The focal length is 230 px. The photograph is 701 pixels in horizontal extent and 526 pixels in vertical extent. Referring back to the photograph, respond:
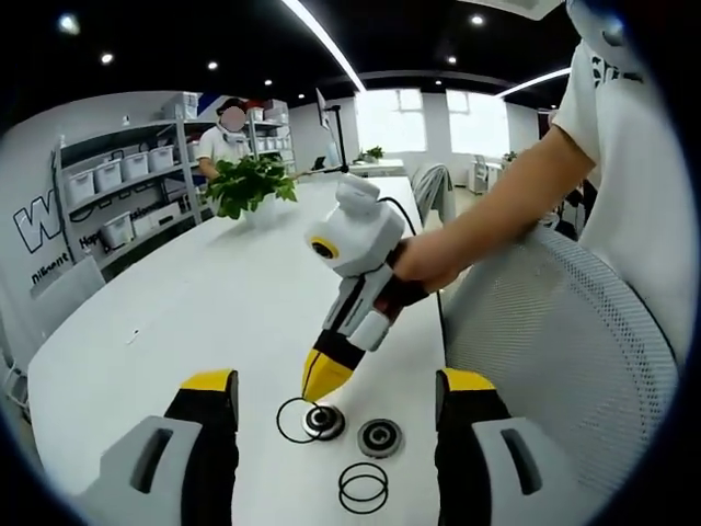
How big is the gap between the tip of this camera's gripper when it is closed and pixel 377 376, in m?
0.17

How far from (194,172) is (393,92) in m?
4.74

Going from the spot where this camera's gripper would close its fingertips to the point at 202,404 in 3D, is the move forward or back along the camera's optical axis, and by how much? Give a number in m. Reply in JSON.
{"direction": "back", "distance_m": 0.050}

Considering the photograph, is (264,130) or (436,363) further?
(264,130)

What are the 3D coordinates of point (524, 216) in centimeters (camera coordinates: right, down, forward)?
(19.8, -5.8, 19.9)

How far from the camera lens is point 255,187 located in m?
0.77

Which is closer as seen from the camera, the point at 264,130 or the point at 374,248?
the point at 374,248

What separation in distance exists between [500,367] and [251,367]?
31.4 centimetres

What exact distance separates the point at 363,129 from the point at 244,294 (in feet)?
18.52

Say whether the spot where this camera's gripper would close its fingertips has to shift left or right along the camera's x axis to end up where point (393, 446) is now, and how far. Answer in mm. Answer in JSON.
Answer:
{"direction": "right", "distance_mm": 40}

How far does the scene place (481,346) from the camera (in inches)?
9.38

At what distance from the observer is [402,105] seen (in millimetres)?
4447

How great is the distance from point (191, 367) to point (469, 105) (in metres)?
6.43

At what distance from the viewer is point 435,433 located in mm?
180

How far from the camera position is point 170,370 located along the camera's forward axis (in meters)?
0.27

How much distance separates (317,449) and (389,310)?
16.1cm

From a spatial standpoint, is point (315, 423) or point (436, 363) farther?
point (436, 363)

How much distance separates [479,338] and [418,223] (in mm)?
546

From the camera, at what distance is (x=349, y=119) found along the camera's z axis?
4842mm

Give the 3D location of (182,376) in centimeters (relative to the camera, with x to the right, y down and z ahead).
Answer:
(-25.0, 16.4, 25.9)

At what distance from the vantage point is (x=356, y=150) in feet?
16.90

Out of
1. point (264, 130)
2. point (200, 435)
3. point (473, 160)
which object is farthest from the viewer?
point (473, 160)

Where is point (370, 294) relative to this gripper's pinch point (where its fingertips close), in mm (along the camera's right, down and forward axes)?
(16, -38, 71)

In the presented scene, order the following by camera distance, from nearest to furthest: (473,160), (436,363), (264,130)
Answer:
(436,363) → (264,130) → (473,160)

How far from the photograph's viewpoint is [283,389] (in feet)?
0.82

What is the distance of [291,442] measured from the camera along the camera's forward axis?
0.19 metres

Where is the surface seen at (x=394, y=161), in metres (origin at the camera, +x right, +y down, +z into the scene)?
(0.906, -2.018, 3.993)
